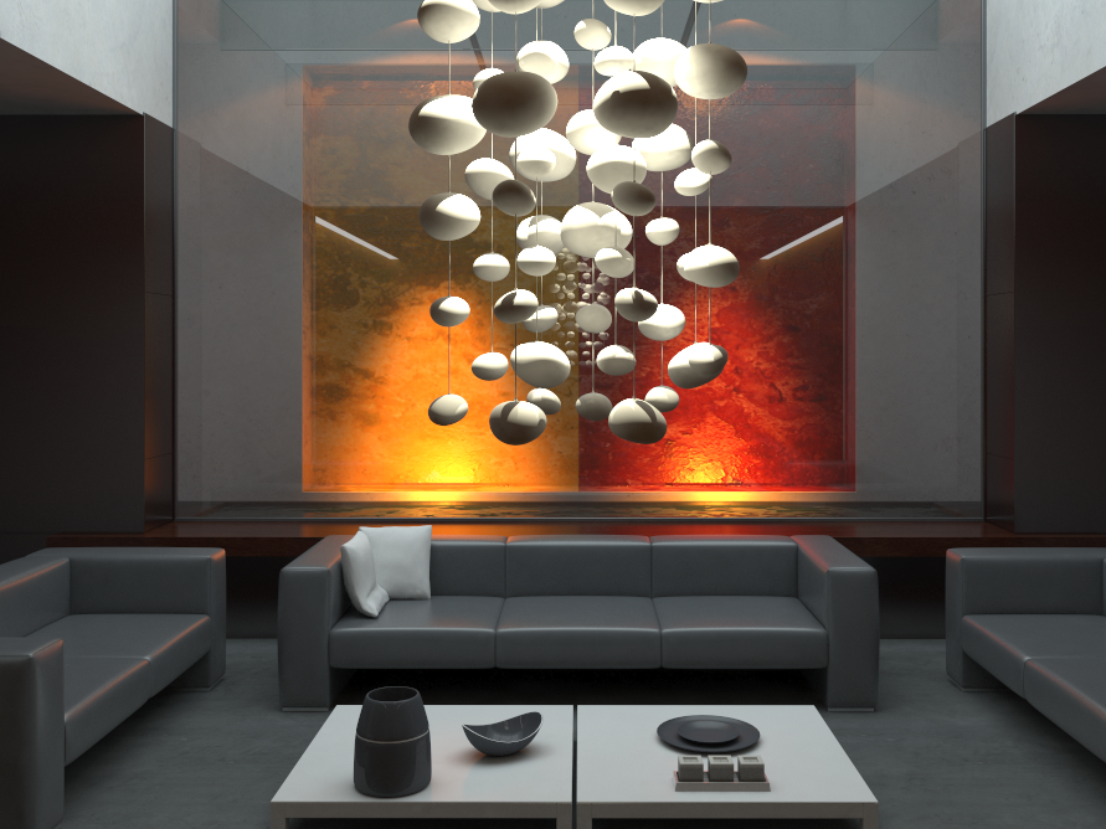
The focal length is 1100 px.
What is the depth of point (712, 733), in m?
4.228
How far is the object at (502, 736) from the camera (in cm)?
409.5
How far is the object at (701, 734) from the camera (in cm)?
424.1
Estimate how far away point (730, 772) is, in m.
3.743
